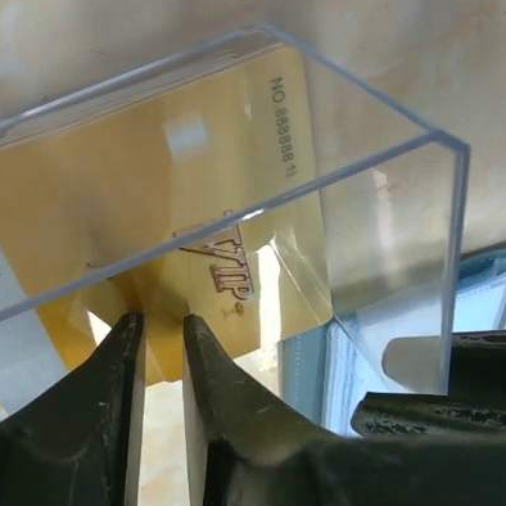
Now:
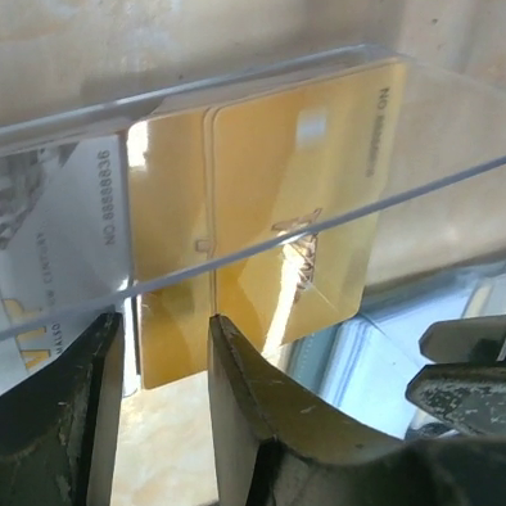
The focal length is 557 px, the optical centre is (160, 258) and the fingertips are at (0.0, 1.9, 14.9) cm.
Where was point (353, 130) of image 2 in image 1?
[248, 128]
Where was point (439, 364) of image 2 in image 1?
[381, 392]
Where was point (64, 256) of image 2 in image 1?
out of view
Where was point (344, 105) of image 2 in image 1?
[224, 105]
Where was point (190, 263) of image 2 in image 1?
[78, 279]
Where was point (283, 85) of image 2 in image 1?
[136, 96]
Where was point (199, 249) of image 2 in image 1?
[91, 266]
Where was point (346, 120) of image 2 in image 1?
[232, 119]
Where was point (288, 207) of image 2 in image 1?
[188, 213]
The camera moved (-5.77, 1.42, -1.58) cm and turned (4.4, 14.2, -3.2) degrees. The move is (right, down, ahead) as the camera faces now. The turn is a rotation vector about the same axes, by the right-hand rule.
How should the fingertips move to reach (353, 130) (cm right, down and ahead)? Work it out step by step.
In image 1: (248, 128)
Lens distortion: small
Without the rotation = (248, 128) rotated by (-4.4, -14.2, 3.2) degrees = (115, 175)
Shift in x = 115 - 353 = -238 px
Pixels from centre = 115 - 160 = -45 px
Depth = (focal length * move right - pixels from centre * move ahead) / shift = (557 * (-5.77) - (-45) * (-1.58)) / (-238) = (-3213.89 - 71.1) / (-238) = -3284.99 / (-238) = 13.8 cm
Right of the camera = (x - centre x) * depth / focal length = (353 - 160) * 13.8 / 557 = 4.8 cm
Down from the camera = (y - centre y) * depth / focal length = (130 - 258) * 13.8 / 557 = -3.2 cm
From the fingertips = (right, down, depth) - fingertips = (4.8, -3.2, 13.8) - (0.0, 1.9, 14.9) = (4.8, -5.1, -1.1) cm
If I closed now, would that point be between the fingertips? no
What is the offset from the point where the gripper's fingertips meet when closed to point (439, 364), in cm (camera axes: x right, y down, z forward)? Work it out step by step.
In image 1: (381, 392)
Lens distortion: small
Without the rotation = (381, 392) rotated by (-4.4, -14.2, 3.2) degrees = (227, 436)
Shift in x = 227 - 439 = -212 px
Pixels from centre = 227 - 160 = 67 px
Depth = (focal length * move right - pixels from centre * move ahead) / shift = (557 * (-5.77) - 67 * (-1.58)) / (-212) = (-3213.89 - (-105.86)) / (-212) = -3108.03 / (-212) = 14.7 cm
Right of the camera = (x - centre x) * depth / focal length = (439 - 160) * 14.7 / 557 = 7.4 cm
Down from the camera = (y - centre y) * depth / focal length = (364 - 258) * 14.7 / 557 = 2.8 cm
From the fingertips = (right, down, depth) - fingertips = (7.4, 2.8, 14.7) - (0.0, 1.9, 14.9) = (7.4, 0.9, -0.2) cm
If I closed now, would that point be between the fingertips? no
